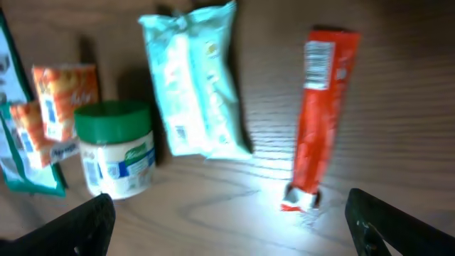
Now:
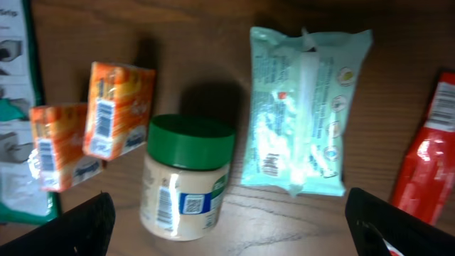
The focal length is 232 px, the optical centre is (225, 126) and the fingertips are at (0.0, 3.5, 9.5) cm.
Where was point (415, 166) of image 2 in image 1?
[304, 127]
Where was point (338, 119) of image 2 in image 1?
[216, 90]
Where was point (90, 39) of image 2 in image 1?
[49, 45]
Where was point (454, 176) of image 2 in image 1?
[333, 132]
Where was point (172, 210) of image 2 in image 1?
[96, 176]
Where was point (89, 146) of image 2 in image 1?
[47, 132]
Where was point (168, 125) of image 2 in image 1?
[90, 111]
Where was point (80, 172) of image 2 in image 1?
[58, 152]
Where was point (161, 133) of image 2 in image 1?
[81, 118]
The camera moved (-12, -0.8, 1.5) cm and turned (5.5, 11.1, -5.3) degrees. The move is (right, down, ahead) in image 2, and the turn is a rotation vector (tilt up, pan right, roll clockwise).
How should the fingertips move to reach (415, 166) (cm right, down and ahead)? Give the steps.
Match in image 1: (304, 127)
Lens distortion: small
Without the rotation = (304, 127) rotated by (-5.5, -11.1, 5.3) degrees = (255, 154)
Parallax in x = 255 - 415 = -160 px
Pixels from centre = 255 - 225 = 30 px
Depth = (focal length × move right - pixels from centre × move ahead) / parallax = (232 × (-12) - 30 × 1.5) / (-160) = (-2784 - 45) / (-160) = -2829 / (-160) = 17.7 cm
Right of the camera ≈ 14.8 cm
Down from the camera ≈ 3.1 cm
Offset = (right, down, depth) - fingertips = (14.8, 3.1, 17.7) - (0.0, 3.5, 9.5) = (14.8, -0.4, 8.2) cm
Would closing now pinch that exact spot? no
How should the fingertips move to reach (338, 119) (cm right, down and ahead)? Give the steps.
Match in image 1: (216, 90)
Lens distortion: small
Without the rotation = (216, 90) rotated by (-5.5, -11.1, 5.3) degrees = (173, 109)
Parallax in x = 173 - 338 = -165 px
Pixels from centre = 173 - 225 = -52 px
Depth = (focal length × move right - pixels from centre × move ahead) / parallax = (232 × (-12) - (-52) × 1.5) / (-165) = (-2784 - (-78)) / (-165) = -2706 / (-165) = 16.4 cm
Right of the camera = (x - centre x) × depth / focal length = (338 - 225) × 16.4 / 232 = 8.0 cm
Down from the camera = (y - centre y) × depth / focal length = (119 - 126) × 16.4 / 232 = -0.5 cm
Offset = (right, down, depth) - fingertips = (8.0, -0.5, 16.4) - (0.0, 3.5, 9.5) = (8.0, -4.0, 6.9) cm
Would closing now pinch that exact spot? no
